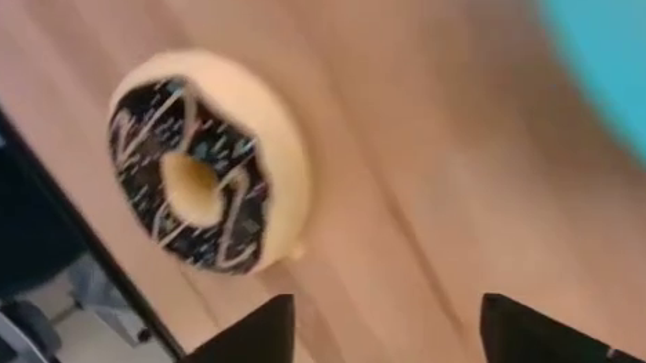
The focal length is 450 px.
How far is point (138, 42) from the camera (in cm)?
16.8
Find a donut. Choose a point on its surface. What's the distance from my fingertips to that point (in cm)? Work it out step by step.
Where the fingertips would meet: pixel (397, 318), depth ≈ 10.9 cm
Donut: pixel (206, 140), depth ≈ 14.1 cm
Forward = object depth - fingertip depth = 14.1 - 10.9 = 3.2 cm
Right of the fingertips ≈ -5.7 cm
Down from the fingertips ≈ -5.1 cm
Distance = √(forward² + right² + down²) = √(3.2² + (-5.7)² + (-5.1)²) = 8.3 cm
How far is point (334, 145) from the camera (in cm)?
15.2
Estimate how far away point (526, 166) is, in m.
0.127
